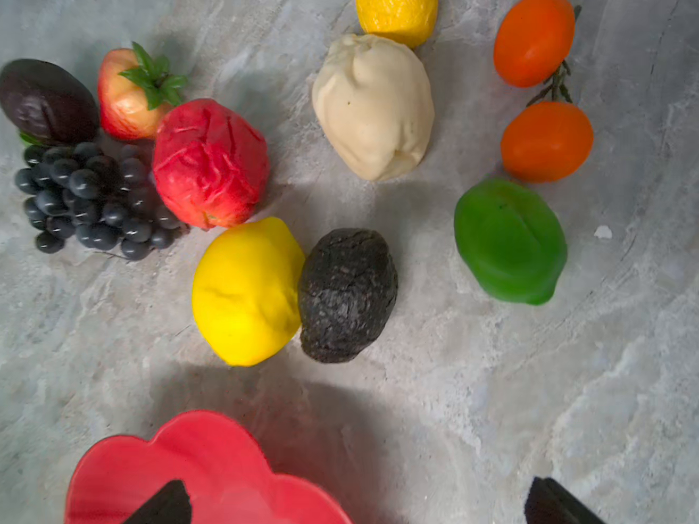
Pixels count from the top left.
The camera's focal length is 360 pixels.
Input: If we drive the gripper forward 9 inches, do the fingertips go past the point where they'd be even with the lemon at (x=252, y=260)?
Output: yes
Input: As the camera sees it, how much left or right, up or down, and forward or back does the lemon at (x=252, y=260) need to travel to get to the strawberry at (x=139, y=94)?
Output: 3.7 inches left / 4.5 inches up / 1.9 inches forward
